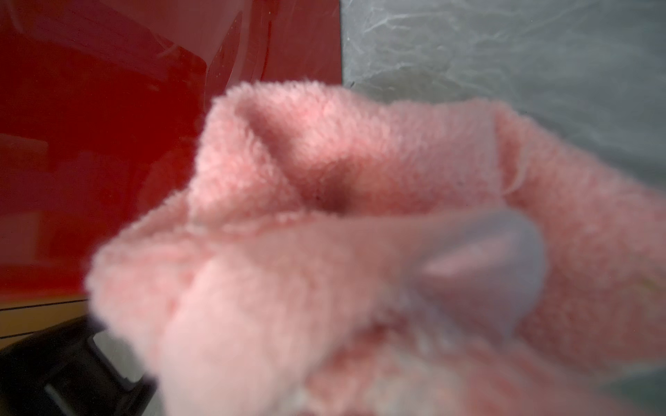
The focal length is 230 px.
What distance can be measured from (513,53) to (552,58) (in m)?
0.012

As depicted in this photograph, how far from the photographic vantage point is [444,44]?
0.104 m

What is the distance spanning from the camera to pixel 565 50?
3.10 inches

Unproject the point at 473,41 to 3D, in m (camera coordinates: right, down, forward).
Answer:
(0.061, -0.063, 0.097)

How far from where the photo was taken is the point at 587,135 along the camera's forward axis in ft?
0.238

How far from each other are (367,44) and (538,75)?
81 mm

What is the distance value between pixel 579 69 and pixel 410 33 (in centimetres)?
6.8

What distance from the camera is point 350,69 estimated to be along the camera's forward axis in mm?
134

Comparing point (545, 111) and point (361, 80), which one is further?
point (361, 80)

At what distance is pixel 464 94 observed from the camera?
0.314 feet

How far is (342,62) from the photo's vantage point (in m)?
0.139

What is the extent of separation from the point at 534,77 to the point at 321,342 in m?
0.107

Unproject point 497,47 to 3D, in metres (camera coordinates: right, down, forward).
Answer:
(0.067, -0.057, 0.091)

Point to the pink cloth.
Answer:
(325,162)

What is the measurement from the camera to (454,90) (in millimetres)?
98

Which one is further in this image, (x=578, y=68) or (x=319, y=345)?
(x=578, y=68)

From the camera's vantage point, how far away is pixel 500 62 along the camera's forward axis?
0.294 ft

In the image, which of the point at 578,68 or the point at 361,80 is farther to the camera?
the point at 361,80
